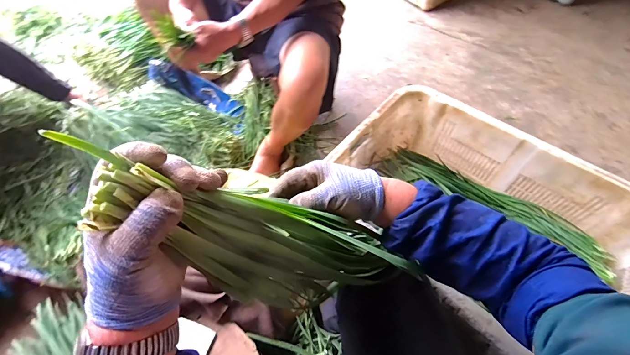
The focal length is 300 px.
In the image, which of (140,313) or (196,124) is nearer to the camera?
(140,313)

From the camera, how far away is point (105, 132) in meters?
1.050

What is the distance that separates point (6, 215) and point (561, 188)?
1662 mm

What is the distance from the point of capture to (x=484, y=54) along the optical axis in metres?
1.435

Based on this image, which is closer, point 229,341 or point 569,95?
point 229,341

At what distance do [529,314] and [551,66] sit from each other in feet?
5.115

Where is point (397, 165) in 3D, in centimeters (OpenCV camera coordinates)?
(23.2, -3.3, 85.1)

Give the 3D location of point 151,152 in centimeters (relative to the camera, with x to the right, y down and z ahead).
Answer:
(-11.6, -1.8, 21.4)

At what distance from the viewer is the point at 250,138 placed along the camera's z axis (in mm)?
1119

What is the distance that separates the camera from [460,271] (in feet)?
1.189

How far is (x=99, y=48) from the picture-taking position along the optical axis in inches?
48.72

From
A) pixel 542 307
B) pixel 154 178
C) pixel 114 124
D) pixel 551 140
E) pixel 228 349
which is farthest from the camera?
pixel 551 140

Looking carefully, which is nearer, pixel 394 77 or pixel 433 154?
pixel 433 154

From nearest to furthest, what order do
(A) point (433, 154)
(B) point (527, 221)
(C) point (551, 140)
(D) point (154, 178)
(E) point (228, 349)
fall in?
(D) point (154, 178), (E) point (228, 349), (B) point (527, 221), (A) point (433, 154), (C) point (551, 140)

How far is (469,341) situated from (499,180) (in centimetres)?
52.9

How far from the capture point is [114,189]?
20.9cm

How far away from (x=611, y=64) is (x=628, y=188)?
1.217 metres

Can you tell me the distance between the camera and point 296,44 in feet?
2.589

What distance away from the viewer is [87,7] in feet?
5.961

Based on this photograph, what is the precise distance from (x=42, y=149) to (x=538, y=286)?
4.860 ft

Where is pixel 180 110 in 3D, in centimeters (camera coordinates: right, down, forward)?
(-52.2, -25.9, 117.4)

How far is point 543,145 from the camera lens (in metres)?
0.695

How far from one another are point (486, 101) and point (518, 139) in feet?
2.169
